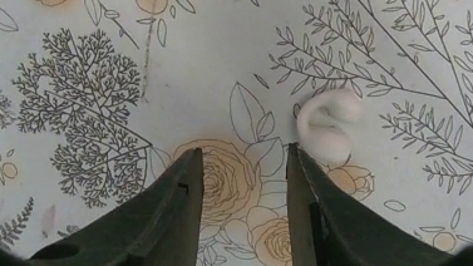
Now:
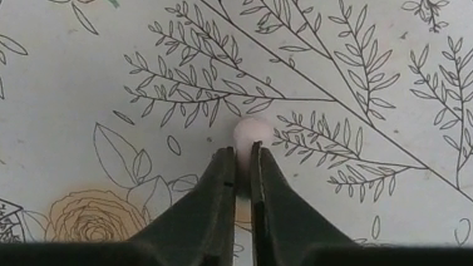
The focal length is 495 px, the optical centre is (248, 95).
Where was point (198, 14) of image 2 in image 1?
[347, 4]
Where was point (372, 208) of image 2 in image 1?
[455, 201]
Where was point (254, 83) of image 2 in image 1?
[379, 71]
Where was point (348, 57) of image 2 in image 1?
[464, 62]
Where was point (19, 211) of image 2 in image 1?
[148, 147]
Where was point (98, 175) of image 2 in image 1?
[226, 127]
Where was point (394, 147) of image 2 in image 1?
out of view
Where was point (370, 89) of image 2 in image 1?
out of view
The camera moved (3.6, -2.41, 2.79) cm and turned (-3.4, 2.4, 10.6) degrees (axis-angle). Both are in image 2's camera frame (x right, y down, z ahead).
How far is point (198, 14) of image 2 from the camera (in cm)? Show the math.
Match in image 1: (347, 4)
Lens distortion: small
Without the rotation = (347, 4) rotated by (3.4, -2.4, -10.6) degrees = (306, -41)
Shift in x = 306 - 198 = 108 px
Pixels from centre = 306 - 248 = 58 px
Depth = (focal length * move right - pixels from centre * move ahead) / shift = (495 * 3.6 - 58 * 2.79) / 108 = (1782 - 161.82) / 108 = 1620.18 / 108 = 15.0 cm
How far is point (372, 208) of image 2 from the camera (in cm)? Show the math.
Match in image 1: (455, 201)
Lens distortion: small
Without the rotation = (455, 201) rotated by (3.4, -2.4, -10.6) degrees = (442, 132)
Shift in y = 132 - 208 = -76 px
Pixels from centre = 132 - 95 = 37 px
Depth = (focal length * move down - pixels from centre * move ahead) / shift = (495 * (-2.41) - 37 * 2.79) / (-76) = (-1192.95 - 103.23) / (-76) = -1296.18 / (-76) = 17.1 cm
